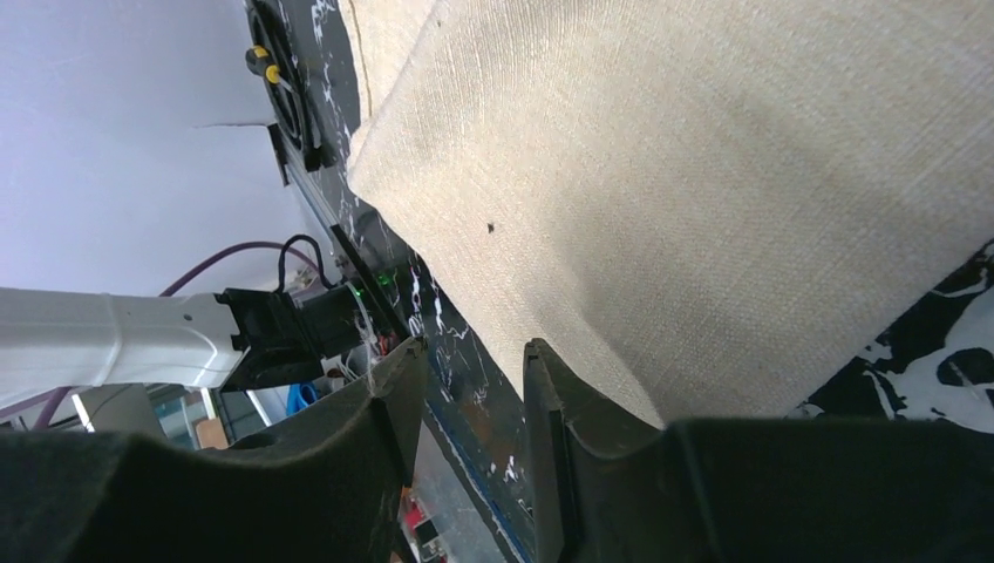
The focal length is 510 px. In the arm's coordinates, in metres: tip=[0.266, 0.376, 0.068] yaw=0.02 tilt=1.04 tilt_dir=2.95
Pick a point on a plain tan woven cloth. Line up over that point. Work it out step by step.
Plain tan woven cloth: at (715, 157)
Going straight down, the gripper lands at: (576, 300)
Error right in the picture ≈ 0.032 m
Error up in the picture ≈ 0.062 m
Picture right, in the arm's axes = (cos(yaw), sin(yaw)) = (cos(0.02), sin(0.02)) = (1.000, 0.020)
Picture up, in the arm's axes = (-sin(yaw), cos(yaw)) = (-0.020, 1.000)
Move = error right × picture right + error up × picture up = 0.032 × (1.000, 0.020) + 0.062 × (-0.020, 1.000) = (0.031, 0.063) m
Target = tip + move = (0.266, 0.376) + (0.031, 0.063) = (0.297, 0.439) m
Length of the move = √(0.031² + 0.063²) = 0.070 m
Lined up already (within 0.02 m)? 0.070 ≥ 0.02, so no
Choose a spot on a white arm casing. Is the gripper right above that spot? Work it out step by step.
White arm casing: at (81, 339)
Going straight down, the gripper lands at: (576, 300)
Error right in the picture ≈ -0.242 m
Error up in the picture ≈ -0.123 m
Picture right, in the arm's axes = (cos(yaw), sin(yaw)) = (cos(0.02), sin(0.02)) = (1.000, 0.020)
Picture up, in the arm's axes = (-sin(yaw), cos(yaw)) = (-0.020, 1.000)
Move = error right × picture right + error up × picture up = -0.242 × (1.000, 0.020) + (-0.123) × (-0.020, 1.000) = (-0.240, -0.128) m
Target = tip + move = (0.266, 0.376) + (-0.240, -0.128) = (0.026, 0.248) m
Length of the move = √((-0.240)² + (-0.128)²) = 0.272 m
Lined up (within 0.02 m)? 0.272 ≥ 0.02, so no
